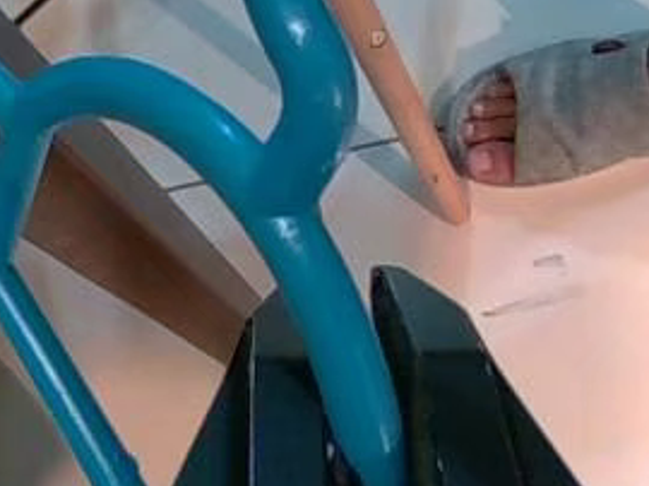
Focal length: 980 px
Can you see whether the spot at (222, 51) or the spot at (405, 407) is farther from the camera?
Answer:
spot at (222, 51)
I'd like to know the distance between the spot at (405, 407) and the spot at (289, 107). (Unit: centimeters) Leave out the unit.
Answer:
2.7
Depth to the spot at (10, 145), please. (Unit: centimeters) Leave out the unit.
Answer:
11.3
